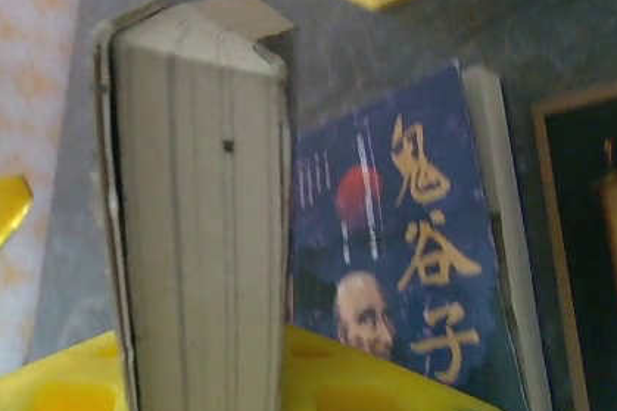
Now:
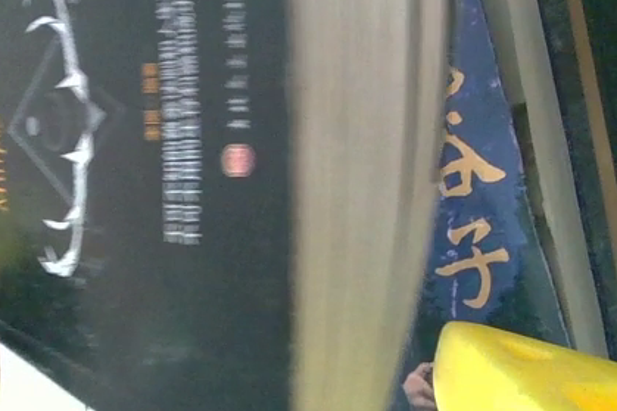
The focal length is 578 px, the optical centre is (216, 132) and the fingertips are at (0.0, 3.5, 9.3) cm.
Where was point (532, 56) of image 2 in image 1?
[505, 176]
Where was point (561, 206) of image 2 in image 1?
[523, 300]
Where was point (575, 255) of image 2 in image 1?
[535, 341]
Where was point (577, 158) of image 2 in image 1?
[538, 261]
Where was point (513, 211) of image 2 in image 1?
[485, 300]
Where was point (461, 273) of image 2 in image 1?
[434, 349]
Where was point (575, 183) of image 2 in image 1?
[536, 282]
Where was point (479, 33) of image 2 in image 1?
[467, 150]
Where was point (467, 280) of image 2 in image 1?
[439, 355]
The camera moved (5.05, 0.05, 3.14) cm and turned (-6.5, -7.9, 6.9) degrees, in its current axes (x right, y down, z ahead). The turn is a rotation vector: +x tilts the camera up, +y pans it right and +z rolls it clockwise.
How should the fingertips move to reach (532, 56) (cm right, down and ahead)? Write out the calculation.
Same point in image 1: (505, 176)
Lens distortion: small
Without the rotation = (505, 176) rotated by (6.5, 7.9, -6.9) degrees = (613, 68)
Shift in x = 613 − 532 = 81 px
Pixels from centre = 613 − 216 = 397 px
Depth = (focal length × move right − pixels from centre × move ahead) ÷ shift = (578 × 5.05 − 397 × 3.14) ÷ 81 = (2918.9 − 1246.58) ÷ 81 = 1672.32 ÷ 81 = 20.6 cm
Right of the camera = (x − centre x) × depth ÷ focal length = (532 − 216) × 20.6 ÷ 578 = 11.3 cm
Down from the camera = (y − centre y) × depth ÷ focal length = (56 − 132) × 20.6 ÷ 578 = -2.7 cm
From the fingertips = (right, down, depth) − fingertips = (11.3, -2.7, 20.6) − (0.0, 3.5, 9.3) = (11.3, -6.2, 11.3) cm
Between the fingers? no
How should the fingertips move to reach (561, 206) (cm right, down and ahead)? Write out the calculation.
Same point in image 1: (523, 300)
Lens distortion: small
Without the rotation = (523, 300) rotated by (6.5, 7.9, -6.9) degrees = (641, 198)
Shift in x = 641 − 561 = 80 px
Pixels from centre = 641 − 216 = 425 px
Depth = (focal length × move right − pixels from centre × move ahead) ÷ shift = (578 × 5.05 − 425 × 3.14) ÷ 80 = (2918.9 − 1334.5) ÷ 80 = 1584.4 ÷ 80 = 19.8 cm
Right of the camera = (x − centre x) × depth ÷ focal length = (561 − 216) × 19.8 ÷ 578 = 11.8 cm
Down from the camera = (y − centre y) × depth ÷ focal length = (206 − 132) × 19.8 ÷ 578 = 2.5 cm
From the fingertips = (right, down, depth) − fingertips = (11.8, 2.5, 19.8) − (0.0, 3.5, 9.3) = (11.8, -1.0, 10.5) cm
Between the fingers? no
